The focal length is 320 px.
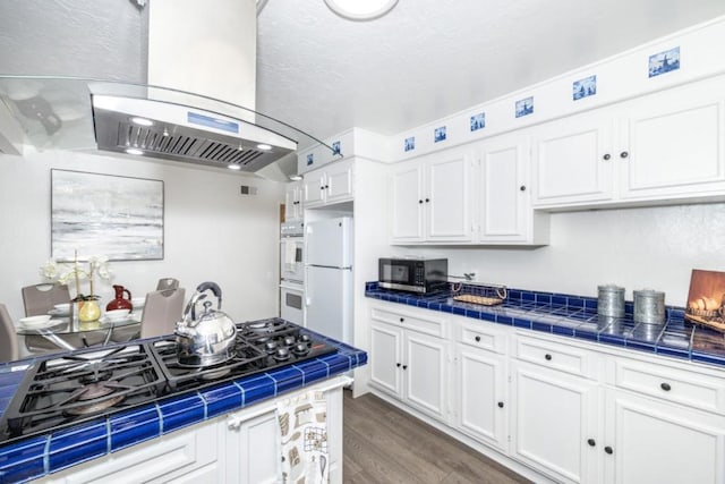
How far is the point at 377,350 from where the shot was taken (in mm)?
2783

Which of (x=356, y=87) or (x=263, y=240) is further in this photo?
(x=263, y=240)

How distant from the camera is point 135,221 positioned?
3.45 m

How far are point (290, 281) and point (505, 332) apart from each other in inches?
93.9

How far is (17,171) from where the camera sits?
294 cm

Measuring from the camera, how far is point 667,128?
5.28ft

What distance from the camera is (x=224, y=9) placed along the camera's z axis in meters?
1.30

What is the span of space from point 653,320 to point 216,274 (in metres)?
4.09

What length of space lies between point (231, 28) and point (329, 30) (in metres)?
0.47

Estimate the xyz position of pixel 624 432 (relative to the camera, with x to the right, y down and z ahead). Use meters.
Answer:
(1.23, 0.89, 1.50)

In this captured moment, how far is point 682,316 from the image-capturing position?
1.79m

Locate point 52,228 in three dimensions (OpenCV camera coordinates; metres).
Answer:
(-2.95, -0.13, 3.04)

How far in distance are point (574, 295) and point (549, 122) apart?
1.16 m

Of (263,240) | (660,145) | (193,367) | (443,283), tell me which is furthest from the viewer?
(263,240)

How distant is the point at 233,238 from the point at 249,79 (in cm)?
306

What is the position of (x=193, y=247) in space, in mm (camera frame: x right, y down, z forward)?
(-2033, 68, 3838)

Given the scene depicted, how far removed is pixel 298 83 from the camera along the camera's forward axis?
6.87 feet

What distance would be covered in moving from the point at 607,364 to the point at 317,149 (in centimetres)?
285

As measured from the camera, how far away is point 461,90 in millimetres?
2156

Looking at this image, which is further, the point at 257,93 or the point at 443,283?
the point at 443,283

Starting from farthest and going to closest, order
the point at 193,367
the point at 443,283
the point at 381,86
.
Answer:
the point at 443,283, the point at 381,86, the point at 193,367

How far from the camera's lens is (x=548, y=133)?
6.63 feet
